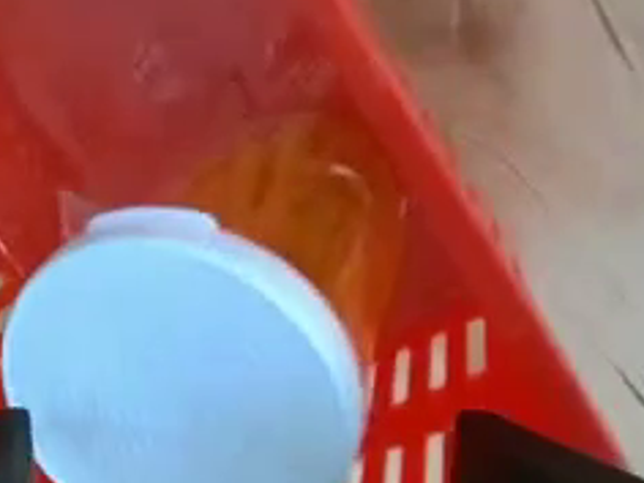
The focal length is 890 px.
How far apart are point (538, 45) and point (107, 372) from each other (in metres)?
0.085

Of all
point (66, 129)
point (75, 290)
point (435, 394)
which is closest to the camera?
point (75, 290)

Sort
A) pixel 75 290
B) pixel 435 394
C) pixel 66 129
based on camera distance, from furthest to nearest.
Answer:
pixel 66 129
pixel 435 394
pixel 75 290

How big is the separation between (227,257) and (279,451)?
2.4 cm

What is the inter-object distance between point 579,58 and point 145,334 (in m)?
0.083

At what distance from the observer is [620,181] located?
15.2 cm

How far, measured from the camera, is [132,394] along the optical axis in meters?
0.105

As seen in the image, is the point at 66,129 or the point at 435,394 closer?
the point at 435,394

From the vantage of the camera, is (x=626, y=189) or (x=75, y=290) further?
(x=626, y=189)

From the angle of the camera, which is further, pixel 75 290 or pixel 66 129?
pixel 66 129

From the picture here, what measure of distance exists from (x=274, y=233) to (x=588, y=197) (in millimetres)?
65

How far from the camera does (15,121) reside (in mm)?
169

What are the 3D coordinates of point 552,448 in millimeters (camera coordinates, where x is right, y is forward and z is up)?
(24, 97, -22)

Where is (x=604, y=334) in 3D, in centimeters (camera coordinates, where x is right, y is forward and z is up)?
(4.7, 16.2, -1.6)

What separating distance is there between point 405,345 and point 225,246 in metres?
0.065

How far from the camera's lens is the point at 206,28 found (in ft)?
0.506

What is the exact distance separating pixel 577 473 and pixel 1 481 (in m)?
0.057

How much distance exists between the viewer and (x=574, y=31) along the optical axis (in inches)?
5.70

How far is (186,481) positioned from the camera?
10.8 centimetres

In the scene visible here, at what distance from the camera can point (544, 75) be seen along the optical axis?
0.148m

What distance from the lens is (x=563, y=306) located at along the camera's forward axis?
0.162 metres

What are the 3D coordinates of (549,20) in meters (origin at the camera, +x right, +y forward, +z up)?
(0.033, 0.145, 0.033)

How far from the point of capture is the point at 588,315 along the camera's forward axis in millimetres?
162
